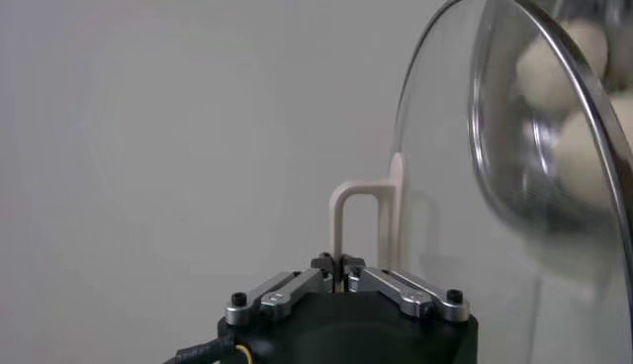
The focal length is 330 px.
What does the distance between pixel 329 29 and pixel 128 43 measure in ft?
1.14

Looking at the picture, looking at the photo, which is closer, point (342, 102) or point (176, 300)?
point (342, 102)

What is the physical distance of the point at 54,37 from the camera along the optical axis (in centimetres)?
55.5

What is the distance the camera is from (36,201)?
1.959ft

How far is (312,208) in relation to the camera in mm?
565

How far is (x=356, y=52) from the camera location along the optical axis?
21.01 inches

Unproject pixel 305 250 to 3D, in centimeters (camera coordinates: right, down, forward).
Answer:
(-2.6, 11.6, 57.6)

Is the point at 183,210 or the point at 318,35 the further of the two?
the point at 183,210

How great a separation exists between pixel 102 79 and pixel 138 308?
16.59 inches

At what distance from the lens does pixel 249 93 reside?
0.55 m

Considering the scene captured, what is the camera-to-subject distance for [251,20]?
0.54m

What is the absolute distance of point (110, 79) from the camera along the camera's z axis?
1.835 feet

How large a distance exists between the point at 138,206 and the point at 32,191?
0.676ft

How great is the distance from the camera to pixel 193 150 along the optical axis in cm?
56.9

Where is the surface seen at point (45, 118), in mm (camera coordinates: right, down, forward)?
(-488, -119, 573)

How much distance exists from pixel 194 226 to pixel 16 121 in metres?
0.37
